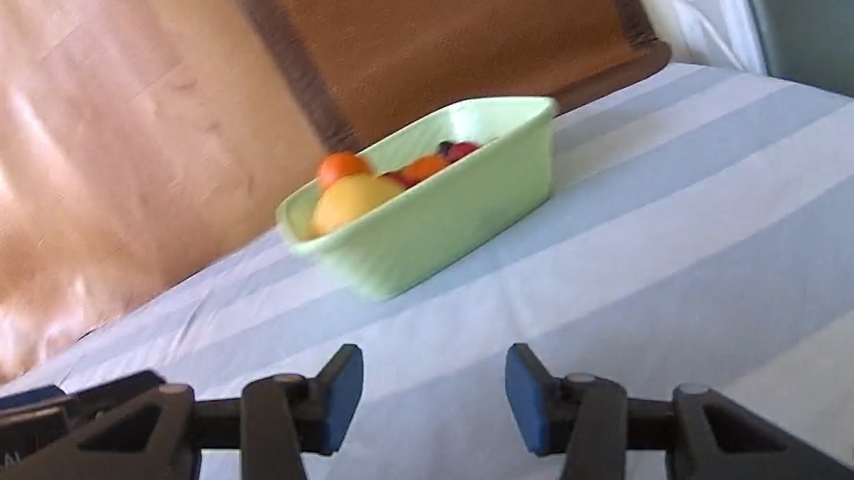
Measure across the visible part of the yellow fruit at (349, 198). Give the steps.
Real size ≈ 5.0 cm
Edge pixels: (312, 220), (385, 177)
Apparent size = √((385 - 312)² + (220 - 177)²) = 85 px
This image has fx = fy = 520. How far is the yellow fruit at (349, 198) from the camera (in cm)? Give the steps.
Distance from the camera = focal length × real size / apparent size = 520 × 5.0 / 85 = 30.6 cm
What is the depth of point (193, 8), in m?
0.485
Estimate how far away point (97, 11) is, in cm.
47.0
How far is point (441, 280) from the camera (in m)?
0.284
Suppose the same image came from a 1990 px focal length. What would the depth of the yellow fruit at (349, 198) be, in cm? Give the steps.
Distance from the camera = focal length × real size / apparent size = 1990 × 5.0 / 85 = 117.1 cm
